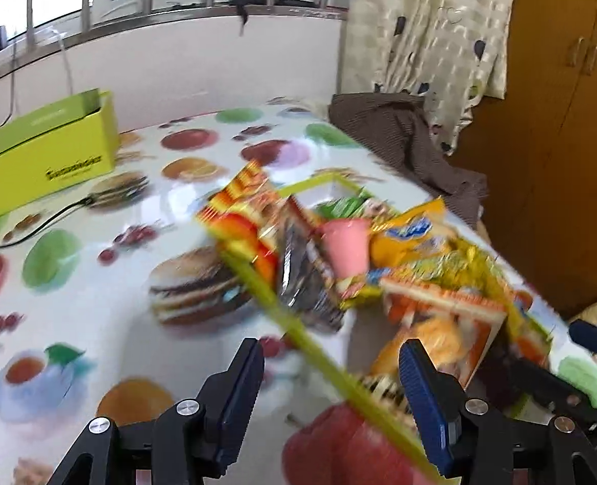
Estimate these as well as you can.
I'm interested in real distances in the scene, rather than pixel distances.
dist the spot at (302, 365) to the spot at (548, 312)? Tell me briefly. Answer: 0.258 m
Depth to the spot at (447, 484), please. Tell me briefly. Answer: Looks like 0.141 m.
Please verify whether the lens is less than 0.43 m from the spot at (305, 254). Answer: Yep.
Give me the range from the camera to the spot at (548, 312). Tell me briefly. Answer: Estimated at 0.244 m.
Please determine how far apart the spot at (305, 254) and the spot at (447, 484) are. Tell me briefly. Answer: About 0.184 m, straight-line.
